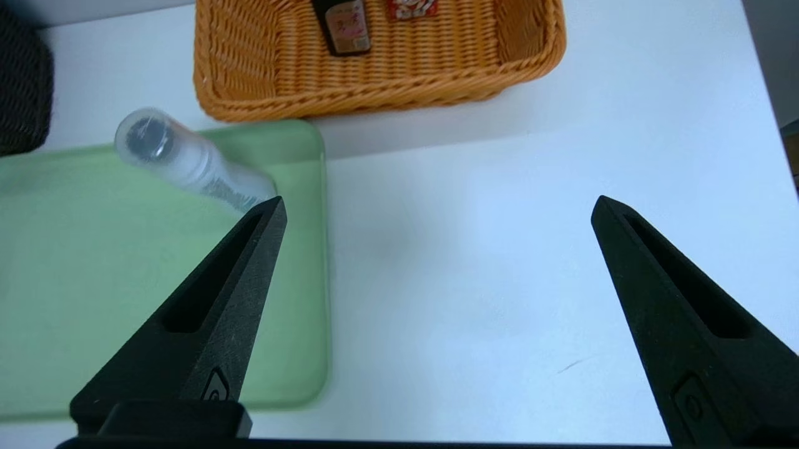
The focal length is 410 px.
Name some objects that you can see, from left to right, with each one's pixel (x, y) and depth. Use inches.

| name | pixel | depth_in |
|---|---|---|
| black wicker basket | [26, 63] | 16.7 |
| green tray | [92, 242] | 16.1 |
| white bottle | [149, 138] | 9.8 |
| brown wicker basket | [255, 60] | 15.4 |
| black bottle | [343, 23] | 14.2 |

